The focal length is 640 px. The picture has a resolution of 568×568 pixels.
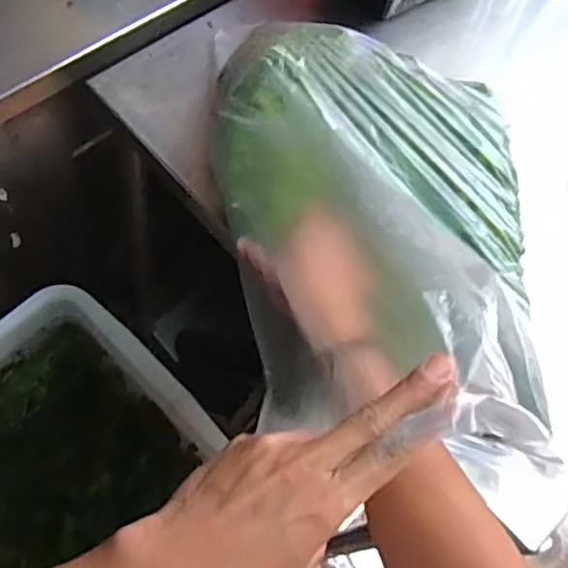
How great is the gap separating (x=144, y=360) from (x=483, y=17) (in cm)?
68.1

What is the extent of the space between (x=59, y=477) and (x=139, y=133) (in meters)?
0.447

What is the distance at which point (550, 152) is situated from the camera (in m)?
0.986

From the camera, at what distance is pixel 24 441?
31.31 inches

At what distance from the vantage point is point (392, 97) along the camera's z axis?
60.4cm

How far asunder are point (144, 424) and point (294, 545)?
22.96 inches

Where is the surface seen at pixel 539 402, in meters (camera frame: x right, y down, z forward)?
(0.179, 0.081, 0.497)

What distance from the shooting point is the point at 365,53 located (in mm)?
612

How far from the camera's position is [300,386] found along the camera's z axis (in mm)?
446

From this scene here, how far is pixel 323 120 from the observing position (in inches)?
21.54

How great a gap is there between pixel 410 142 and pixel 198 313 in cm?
76.3

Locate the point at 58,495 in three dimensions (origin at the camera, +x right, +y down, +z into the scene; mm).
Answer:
(-285, 259, 797)

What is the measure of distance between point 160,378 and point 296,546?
567 mm

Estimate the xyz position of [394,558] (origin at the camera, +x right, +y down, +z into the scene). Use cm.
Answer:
(6.0, 15.5, 39.8)

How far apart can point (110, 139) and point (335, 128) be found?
39.6 cm

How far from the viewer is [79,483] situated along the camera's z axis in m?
0.810

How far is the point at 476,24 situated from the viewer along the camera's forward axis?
0.935 m

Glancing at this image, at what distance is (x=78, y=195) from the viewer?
2.880 ft
